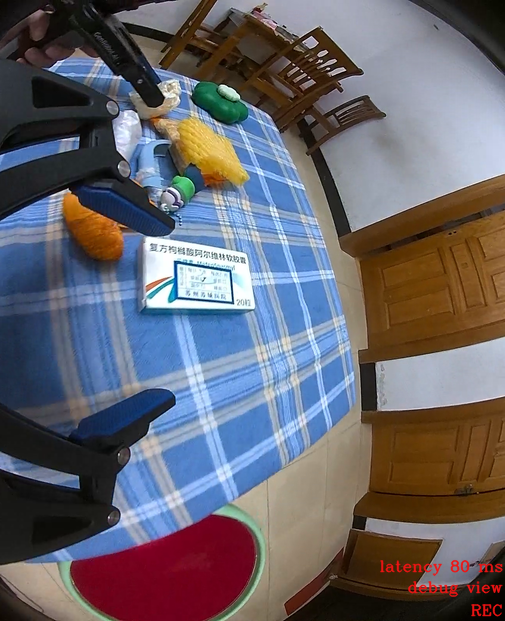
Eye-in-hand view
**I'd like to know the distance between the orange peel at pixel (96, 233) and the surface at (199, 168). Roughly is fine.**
4 in

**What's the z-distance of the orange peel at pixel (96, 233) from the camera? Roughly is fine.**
5 in

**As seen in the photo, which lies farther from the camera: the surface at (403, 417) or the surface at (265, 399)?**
the surface at (403, 417)

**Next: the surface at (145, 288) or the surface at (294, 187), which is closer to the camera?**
the surface at (145, 288)

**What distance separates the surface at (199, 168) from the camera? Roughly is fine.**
7 in

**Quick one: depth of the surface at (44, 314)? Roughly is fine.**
4 in

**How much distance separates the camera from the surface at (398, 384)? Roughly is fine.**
49 in

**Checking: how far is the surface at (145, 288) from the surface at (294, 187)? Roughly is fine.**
12 in

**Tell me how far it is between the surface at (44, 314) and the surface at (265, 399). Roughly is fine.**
7 in

